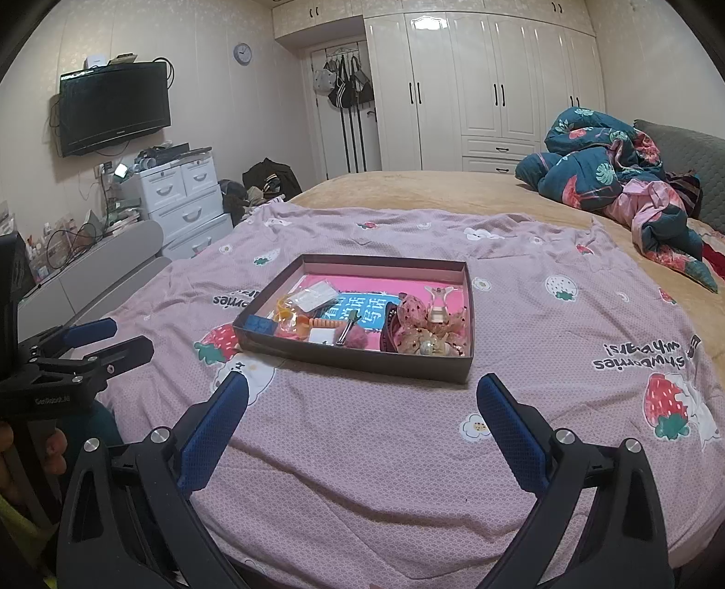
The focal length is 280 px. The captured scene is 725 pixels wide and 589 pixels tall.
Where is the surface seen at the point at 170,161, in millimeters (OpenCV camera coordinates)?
(-1065, -745, 1182)

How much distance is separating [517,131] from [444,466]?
2854mm

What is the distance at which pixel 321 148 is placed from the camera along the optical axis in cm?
325.7

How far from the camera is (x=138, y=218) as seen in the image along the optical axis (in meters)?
1.083

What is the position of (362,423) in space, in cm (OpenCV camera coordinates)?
(0.0, 12.6, 25.5)

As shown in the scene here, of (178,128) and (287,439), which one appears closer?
(287,439)

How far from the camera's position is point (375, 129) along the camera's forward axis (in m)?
2.950

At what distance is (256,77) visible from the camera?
1.998 meters

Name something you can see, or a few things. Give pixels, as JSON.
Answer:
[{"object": "hair clips", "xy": [430, 336]}]

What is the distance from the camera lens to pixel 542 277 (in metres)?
0.429

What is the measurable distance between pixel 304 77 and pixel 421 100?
1.643 meters

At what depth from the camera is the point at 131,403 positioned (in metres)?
0.264

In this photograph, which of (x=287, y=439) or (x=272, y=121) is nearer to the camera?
(x=287, y=439)

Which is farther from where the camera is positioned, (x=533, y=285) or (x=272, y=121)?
(x=272, y=121)

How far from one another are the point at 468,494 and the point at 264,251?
24.60 inches

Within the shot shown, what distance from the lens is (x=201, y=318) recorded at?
435 millimetres

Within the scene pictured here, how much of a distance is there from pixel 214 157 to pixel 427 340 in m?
2.248

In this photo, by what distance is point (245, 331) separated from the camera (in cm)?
34.5
